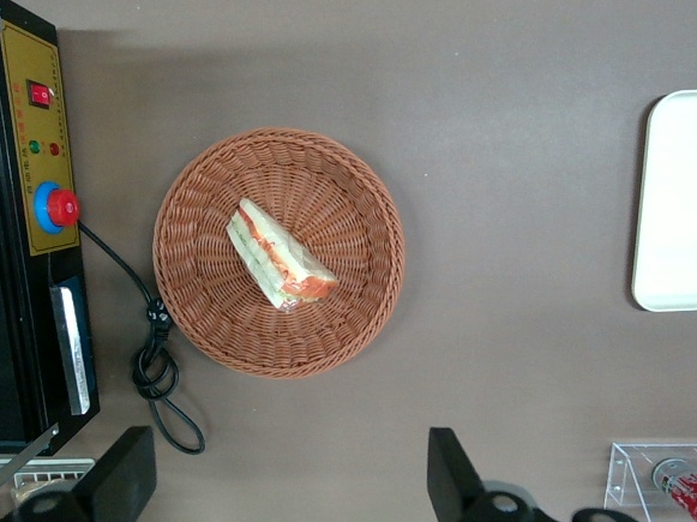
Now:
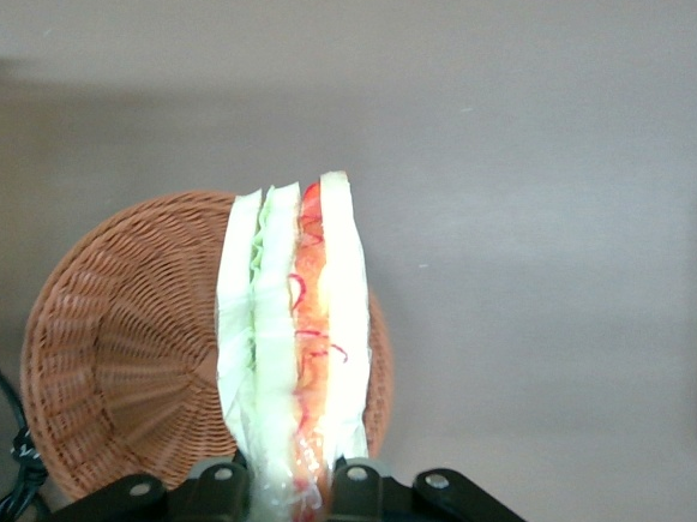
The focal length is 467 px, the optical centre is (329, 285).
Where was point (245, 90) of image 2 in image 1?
[290, 46]
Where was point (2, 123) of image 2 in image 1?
[111, 81]
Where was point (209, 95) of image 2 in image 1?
[263, 51]
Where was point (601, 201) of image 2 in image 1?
[557, 120]
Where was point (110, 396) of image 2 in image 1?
[208, 278]
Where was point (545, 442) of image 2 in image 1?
[513, 298]
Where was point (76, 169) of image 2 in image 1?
[168, 114]
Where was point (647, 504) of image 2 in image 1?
[583, 337]
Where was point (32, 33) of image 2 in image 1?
[126, 8]
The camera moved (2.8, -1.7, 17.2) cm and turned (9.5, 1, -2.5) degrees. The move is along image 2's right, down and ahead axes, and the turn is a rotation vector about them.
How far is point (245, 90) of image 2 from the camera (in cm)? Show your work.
Same point in image 1: (290, 46)
Lens distortion: small
With the camera's turn undone = (290, 46) rotated by (-9.5, -1, 2.5) degrees = (293, 135)
Shift in x = 293 − 245 = 48 px
Pixels from centre = 293 − 329 = -36 px
Depth = (focal length × move right − pixels from centre × move ahead) ÷ shift = (467 × 2.8 − (-36) × 17.2) ÷ 48 = (1307.6 − (-619.2)) ÷ 48 = 1926.8 ÷ 48 = 40.1 cm
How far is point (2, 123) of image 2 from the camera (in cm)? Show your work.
Same point in image 1: (111, 81)
Lens distortion: small
With the camera's turn undone = (111, 81) rotated by (-9.5, -1, 2.5) degrees = (121, 158)
Shift in x = 121 − 2 = 119 px
Pixels from centre = 121 − 329 = -208 px
Depth = (focal length × move right − pixels from centre × move ahead) ÷ shift = (467 × 2.8 − (-208) × 17.2) ÷ 119 = (1307.6 − (-3577.6)) ÷ 119 = 4885.2 ÷ 119 = 41.1 cm
